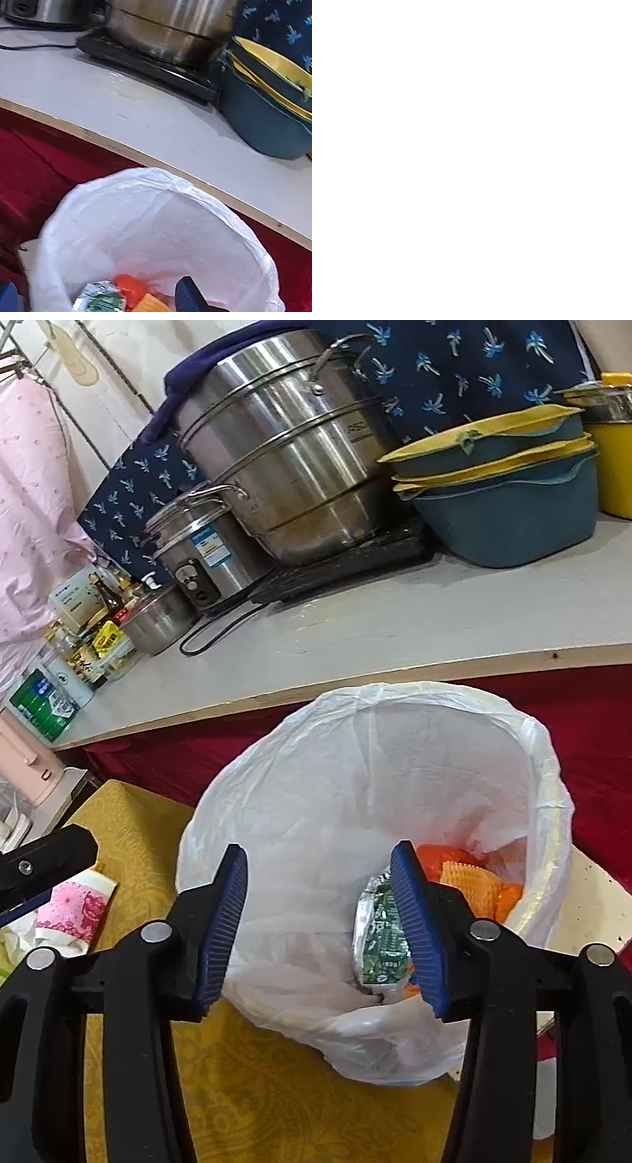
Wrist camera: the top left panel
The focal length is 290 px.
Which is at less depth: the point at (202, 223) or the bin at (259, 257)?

The bin at (259, 257) is nearer.

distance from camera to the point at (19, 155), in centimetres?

56.8 centimetres, roughly.

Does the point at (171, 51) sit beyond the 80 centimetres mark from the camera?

nope

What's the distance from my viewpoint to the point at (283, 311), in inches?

It's roughly 10.2 inches from the lens.

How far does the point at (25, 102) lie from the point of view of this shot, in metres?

Roughly 0.367 metres from the viewpoint.

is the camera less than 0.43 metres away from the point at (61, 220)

yep

